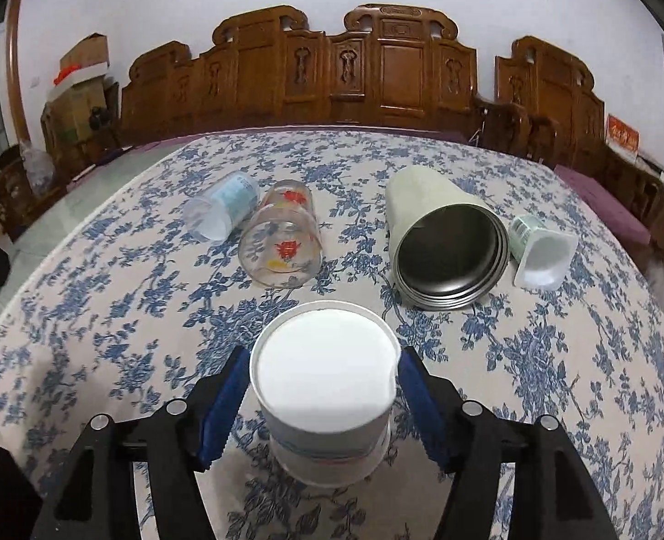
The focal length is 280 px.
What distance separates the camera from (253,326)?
205 mm

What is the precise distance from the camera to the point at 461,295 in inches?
8.35

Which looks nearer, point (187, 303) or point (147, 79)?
point (187, 303)

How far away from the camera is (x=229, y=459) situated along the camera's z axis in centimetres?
12.9

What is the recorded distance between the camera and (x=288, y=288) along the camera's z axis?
23.5cm

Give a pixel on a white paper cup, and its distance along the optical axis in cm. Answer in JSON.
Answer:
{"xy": [326, 385], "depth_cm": 8.5}

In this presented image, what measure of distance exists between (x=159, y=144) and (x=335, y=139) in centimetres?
127.3

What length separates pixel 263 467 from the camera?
0.13 meters

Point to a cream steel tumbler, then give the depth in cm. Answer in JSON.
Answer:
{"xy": [445, 243], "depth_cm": 22.4}

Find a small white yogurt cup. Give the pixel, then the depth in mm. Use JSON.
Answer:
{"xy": [541, 252], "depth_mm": 212}

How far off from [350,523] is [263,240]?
0.24 meters

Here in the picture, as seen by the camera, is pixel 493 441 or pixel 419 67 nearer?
pixel 493 441

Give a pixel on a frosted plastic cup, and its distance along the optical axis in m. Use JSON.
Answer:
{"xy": [223, 206], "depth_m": 0.262}

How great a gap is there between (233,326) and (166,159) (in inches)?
23.63

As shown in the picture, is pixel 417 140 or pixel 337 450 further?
pixel 417 140

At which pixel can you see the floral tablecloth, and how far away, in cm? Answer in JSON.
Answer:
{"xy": [120, 339], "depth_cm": 18.9}

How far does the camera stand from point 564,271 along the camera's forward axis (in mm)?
212

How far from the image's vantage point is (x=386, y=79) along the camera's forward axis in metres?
1.06

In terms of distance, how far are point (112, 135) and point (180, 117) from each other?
1.936 feet

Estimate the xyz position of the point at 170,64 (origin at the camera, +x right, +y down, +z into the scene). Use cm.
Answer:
(-94.2, -123.7, 112.6)

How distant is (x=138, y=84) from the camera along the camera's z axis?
119.3 centimetres

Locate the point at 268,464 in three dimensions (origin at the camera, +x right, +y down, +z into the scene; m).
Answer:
(-0.035, 0.110, 0.129)
